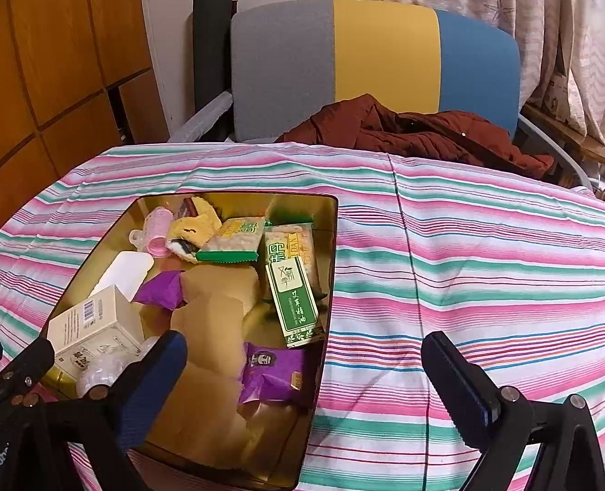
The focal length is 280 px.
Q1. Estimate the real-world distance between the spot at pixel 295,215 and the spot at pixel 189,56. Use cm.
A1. Approximately 124.3cm.

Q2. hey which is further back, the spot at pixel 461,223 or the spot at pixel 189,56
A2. The spot at pixel 189,56.

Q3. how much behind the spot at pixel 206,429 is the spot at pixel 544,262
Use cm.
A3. The spot at pixel 544,262 is 15.4cm farther back.

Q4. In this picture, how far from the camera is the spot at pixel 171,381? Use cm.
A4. Close to 8.7cm.

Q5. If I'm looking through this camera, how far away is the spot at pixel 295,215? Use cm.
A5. The depth is 32.5cm.

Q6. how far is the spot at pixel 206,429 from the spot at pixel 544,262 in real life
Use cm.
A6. Roughly 42.2cm.

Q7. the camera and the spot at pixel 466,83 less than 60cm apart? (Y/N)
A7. N

